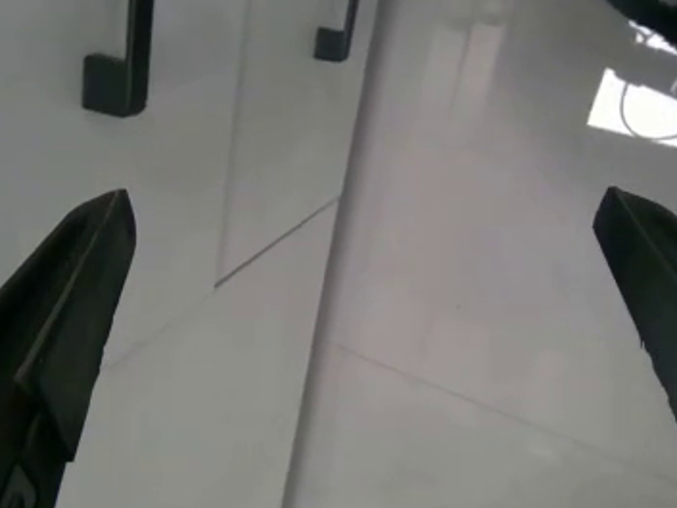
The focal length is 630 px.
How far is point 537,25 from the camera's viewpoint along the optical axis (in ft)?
1.88

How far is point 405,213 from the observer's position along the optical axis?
0.68 m

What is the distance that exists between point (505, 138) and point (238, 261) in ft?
1.06

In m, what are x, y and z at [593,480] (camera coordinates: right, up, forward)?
(0.278, -0.247, 0.691)

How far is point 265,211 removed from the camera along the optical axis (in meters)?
0.43

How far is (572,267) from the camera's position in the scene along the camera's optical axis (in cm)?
62.8

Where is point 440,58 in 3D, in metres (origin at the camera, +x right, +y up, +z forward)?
(0.099, 0.193, 0.615)

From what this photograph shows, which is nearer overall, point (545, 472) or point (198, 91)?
point (198, 91)

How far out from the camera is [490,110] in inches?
24.10

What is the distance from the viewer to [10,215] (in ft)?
0.77

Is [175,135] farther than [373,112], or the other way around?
[373,112]

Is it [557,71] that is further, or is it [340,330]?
[340,330]

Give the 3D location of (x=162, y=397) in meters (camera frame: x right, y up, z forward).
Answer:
(-0.110, -0.089, 0.386)

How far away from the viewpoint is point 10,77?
21.6cm

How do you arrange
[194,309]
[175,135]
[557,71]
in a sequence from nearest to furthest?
[175,135] → [194,309] → [557,71]

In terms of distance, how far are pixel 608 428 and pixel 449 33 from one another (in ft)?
1.44

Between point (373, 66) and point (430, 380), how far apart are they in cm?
35.8

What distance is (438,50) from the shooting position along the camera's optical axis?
0.61 meters

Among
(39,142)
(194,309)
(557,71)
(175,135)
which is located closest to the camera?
(39,142)

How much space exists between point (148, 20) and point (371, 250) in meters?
0.49

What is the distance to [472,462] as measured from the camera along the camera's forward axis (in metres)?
0.74

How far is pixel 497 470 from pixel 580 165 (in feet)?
1.20

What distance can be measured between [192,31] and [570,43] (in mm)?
398
